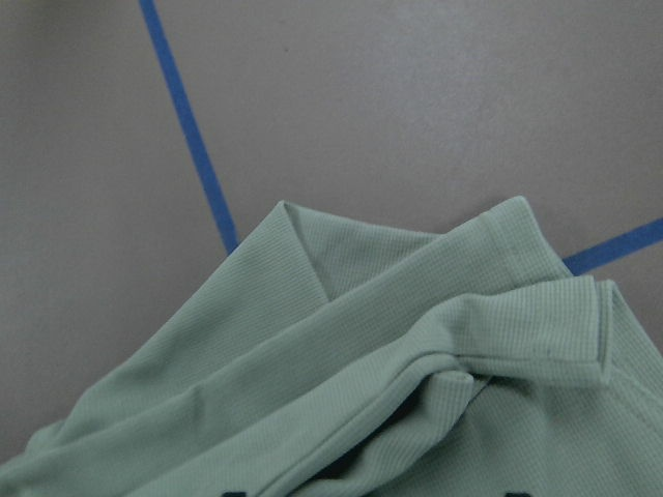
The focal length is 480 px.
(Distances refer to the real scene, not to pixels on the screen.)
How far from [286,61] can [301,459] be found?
222 mm

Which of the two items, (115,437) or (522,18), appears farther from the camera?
(522,18)

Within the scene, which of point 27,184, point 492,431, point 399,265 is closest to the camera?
point 492,431

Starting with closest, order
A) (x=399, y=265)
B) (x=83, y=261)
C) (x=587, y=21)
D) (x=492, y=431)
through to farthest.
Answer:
(x=492, y=431) → (x=399, y=265) → (x=587, y=21) → (x=83, y=261)

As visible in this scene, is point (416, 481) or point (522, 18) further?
point (522, 18)

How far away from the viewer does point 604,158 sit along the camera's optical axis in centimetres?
23.4

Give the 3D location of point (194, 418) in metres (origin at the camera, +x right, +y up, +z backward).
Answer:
(-0.067, -0.084, -0.233)

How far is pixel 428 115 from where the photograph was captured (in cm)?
26.2

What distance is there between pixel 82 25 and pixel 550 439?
15.00 inches

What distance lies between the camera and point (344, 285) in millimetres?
243

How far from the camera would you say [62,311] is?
28.1cm

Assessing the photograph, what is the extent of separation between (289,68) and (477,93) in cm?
11.1

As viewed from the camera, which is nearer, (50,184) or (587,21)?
(587,21)

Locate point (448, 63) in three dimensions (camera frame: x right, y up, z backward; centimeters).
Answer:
(6.4, 10.2, -26.7)

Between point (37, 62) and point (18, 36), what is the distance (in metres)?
0.04

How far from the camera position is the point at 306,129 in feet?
0.91

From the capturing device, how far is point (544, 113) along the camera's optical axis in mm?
247

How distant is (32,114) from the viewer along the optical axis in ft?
1.06

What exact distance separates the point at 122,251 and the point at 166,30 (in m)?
0.15

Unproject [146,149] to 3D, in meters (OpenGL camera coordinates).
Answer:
(-0.115, 0.060, -0.297)

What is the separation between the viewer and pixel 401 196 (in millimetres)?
253

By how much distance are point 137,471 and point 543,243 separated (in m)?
0.22

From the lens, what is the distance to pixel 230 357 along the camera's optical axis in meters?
0.24
